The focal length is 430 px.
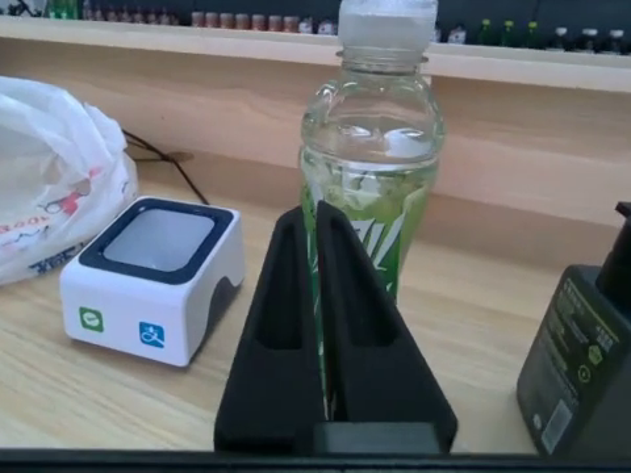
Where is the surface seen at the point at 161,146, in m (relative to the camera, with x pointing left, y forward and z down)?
(0.255, 0.670, -0.147)

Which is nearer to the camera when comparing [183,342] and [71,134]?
[183,342]

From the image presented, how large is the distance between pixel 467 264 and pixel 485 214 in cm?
11.3

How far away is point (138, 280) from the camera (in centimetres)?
26.7

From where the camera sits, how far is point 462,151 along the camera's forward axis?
52.3 centimetres

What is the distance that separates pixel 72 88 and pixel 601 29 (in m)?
1.938

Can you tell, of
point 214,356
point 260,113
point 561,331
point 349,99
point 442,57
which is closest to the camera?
point 349,99

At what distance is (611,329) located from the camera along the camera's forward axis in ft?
0.683

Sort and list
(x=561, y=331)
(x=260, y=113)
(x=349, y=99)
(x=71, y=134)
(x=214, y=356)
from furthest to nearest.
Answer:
(x=260, y=113) → (x=71, y=134) → (x=214, y=356) → (x=561, y=331) → (x=349, y=99)

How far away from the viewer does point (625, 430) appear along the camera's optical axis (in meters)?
0.214

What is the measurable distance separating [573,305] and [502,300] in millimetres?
166

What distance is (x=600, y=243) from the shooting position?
48.3 cm

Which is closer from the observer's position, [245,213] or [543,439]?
[543,439]

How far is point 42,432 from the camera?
0.248 metres

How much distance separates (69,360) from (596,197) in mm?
555

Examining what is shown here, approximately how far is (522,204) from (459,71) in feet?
0.702

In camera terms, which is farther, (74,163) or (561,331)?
(74,163)

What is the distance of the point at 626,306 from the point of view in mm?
210

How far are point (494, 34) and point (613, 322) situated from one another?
1.903 metres

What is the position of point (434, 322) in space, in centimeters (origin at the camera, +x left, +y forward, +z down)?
(-9.7, 36.5, 7.2)

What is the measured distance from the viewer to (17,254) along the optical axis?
0.329 m

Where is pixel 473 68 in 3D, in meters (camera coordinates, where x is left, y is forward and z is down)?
(-0.139, 0.388, -0.149)

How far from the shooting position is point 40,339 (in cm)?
30.8
